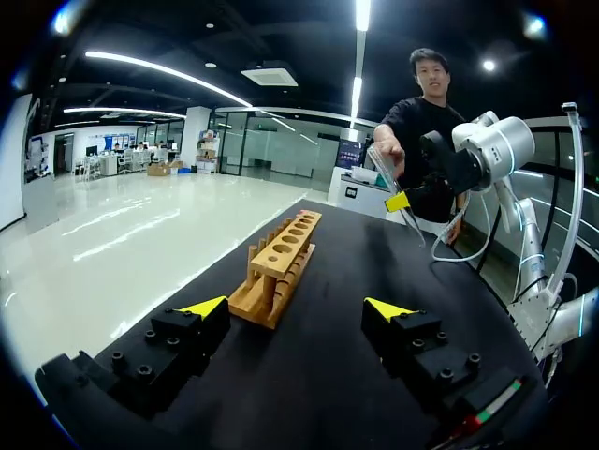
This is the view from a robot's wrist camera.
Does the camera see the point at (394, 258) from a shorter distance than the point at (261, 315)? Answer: No
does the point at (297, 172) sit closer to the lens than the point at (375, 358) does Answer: No
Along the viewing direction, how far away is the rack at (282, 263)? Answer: About 200 millimetres
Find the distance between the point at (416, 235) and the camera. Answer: About 738 millimetres
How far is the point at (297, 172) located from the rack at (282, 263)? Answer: About 5957 millimetres
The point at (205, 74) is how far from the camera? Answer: About 3028 millimetres
